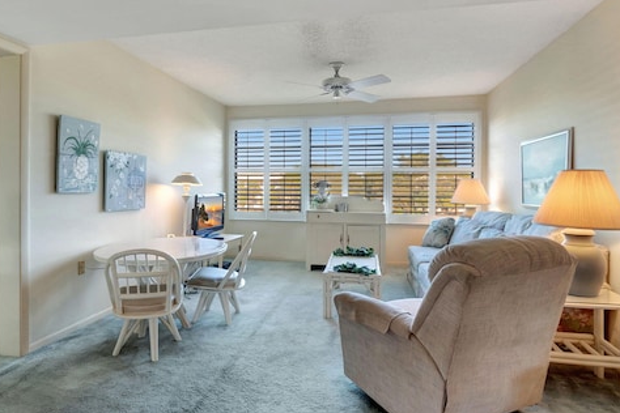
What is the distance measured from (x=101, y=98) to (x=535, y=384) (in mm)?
3809

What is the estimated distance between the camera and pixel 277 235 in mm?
6230

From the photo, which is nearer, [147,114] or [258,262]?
[147,114]

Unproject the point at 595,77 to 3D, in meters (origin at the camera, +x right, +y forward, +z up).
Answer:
(2.13, 2.86, 0.97)

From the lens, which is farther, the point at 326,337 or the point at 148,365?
the point at 326,337

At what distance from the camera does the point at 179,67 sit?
4.11 metres

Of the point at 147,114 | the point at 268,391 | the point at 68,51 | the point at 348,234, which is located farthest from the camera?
the point at 348,234

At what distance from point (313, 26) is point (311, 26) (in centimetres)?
1

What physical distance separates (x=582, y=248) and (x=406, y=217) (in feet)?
11.6

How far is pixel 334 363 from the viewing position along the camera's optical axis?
8.58 ft

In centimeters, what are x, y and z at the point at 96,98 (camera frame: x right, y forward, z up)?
(-194, 318, 98)

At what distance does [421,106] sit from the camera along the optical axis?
5775mm

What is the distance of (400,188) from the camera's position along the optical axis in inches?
233

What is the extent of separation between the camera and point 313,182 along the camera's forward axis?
20.2ft

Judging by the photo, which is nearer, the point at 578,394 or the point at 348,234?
the point at 578,394

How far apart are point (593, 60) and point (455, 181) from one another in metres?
2.98

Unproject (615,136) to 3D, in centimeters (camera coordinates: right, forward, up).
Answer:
(210, 267, 49)

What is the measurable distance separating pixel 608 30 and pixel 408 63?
177cm

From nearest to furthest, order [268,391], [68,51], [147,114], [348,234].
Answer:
[268,391] → [68,51] → [147,114] → [348,234]

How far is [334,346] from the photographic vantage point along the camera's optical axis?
113 inches

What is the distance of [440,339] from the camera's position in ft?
5.57

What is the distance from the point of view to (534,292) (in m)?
1.74

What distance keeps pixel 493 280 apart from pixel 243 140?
17.2 ft
